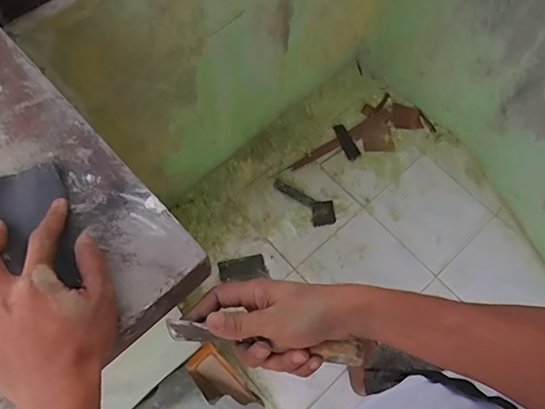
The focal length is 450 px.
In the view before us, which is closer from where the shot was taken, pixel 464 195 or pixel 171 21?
pixel 171 21

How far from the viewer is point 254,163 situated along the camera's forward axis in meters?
1.469

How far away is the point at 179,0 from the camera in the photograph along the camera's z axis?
2.646 ft

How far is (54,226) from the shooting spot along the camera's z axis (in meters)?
0.378

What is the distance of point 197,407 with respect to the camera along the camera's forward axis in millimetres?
1037

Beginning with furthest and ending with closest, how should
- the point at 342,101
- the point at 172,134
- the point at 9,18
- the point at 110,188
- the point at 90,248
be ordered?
the point at 342,101, the point at 172,134, the point at 9,18, the point at 110,188, the point at 90,248

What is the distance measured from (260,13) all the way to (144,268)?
0.794 metres

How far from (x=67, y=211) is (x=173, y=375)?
70.8cm

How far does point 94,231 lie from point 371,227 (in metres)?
1.109

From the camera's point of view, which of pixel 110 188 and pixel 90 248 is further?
pixel 110 188

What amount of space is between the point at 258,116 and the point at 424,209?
60.1 cm

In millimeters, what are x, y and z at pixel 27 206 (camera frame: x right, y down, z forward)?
(-222, 2, 408)

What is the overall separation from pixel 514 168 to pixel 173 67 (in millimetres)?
1119

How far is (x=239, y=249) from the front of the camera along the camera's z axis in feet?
4.498

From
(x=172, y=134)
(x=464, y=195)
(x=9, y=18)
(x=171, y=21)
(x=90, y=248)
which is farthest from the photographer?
(x=464, y=195)

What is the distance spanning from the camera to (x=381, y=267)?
1.372 meters

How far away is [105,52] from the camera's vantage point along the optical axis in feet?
2.531

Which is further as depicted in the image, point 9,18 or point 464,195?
point 464,195

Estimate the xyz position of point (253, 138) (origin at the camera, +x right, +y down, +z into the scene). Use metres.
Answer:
(-0.061, -0.217, 1.484)

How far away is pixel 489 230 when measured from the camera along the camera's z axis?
1362mm

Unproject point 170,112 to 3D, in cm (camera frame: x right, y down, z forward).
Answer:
(-23.7, -21.3, 104.5)

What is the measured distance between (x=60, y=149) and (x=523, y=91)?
3.978 feet

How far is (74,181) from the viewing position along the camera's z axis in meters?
0.429
